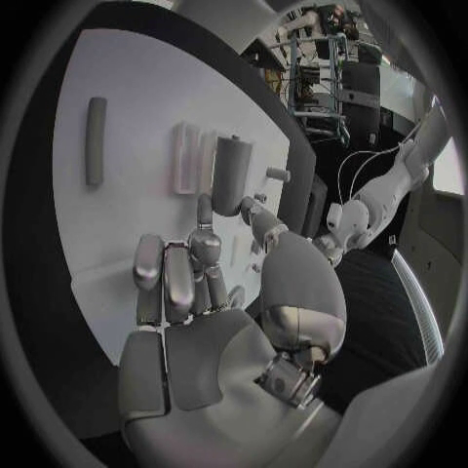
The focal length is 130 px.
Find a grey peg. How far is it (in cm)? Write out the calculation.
Pixel: (231, 175)
Edge pixels: (214, 173), (246, 178)
Size in the image = √((246 - 214)² + (178 - 173)²) = 32 px
True size ≈ 2.9 cm
Distance = focal length · true size / size in the image = 130 · 2.9 / 32 = 11.8 cm
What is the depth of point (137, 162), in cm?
9.0
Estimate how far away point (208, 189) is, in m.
0.15
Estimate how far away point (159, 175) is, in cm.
10.9
